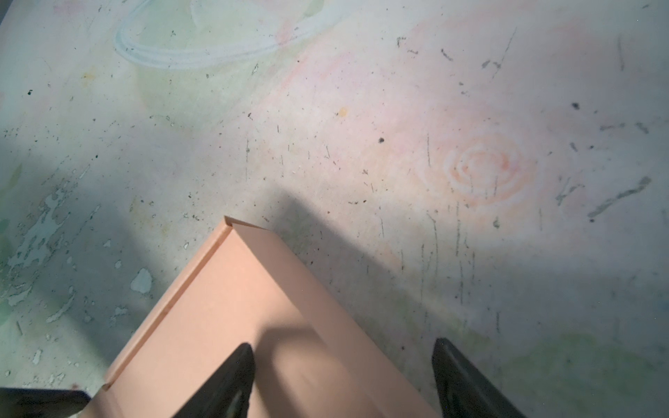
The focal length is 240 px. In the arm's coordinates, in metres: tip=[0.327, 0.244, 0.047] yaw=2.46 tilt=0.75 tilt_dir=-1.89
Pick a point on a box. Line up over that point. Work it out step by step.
Box: pixel (245, 293)
Where the gripper would land: (337, 353)
Gap right in the image ≈ -0.037 m
Gap up in the image ≈ 0.022 m
Image right, in the arm's axes = (cos(yaw), sin(yaw)) = (cos(2.46), sin(2.46)) = (-0.777, 0.630)
Image up, in the arm's axes = (-sin(yaw), cos(yaw)) = (-0.630, -0.777)
Move = gap right × image right + gap up × image up = -0.037 × (-0.777, 0.630) + 0.022 × (-0.630, -0.777) = (0.015, -0.040) m
Goal = tip + move = (0.327, 0.244) + (0.015, -0.040) = (0.342, 0.204) m
Length of the move = √(0.015² + (-0.040)²) = 0.043 m
Lined up to begin with (within 0.02 m)? 0.043 ≥ 0.02, so no
